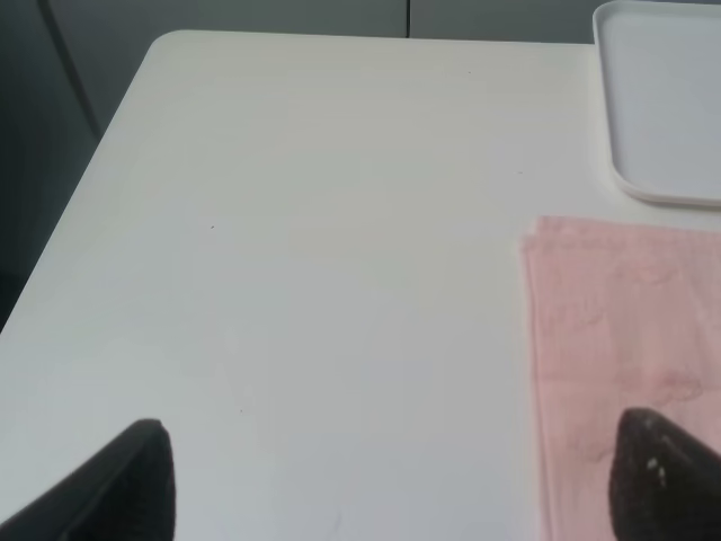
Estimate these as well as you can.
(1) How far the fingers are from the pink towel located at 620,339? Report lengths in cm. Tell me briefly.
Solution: I estimate 31.1 centimeters.
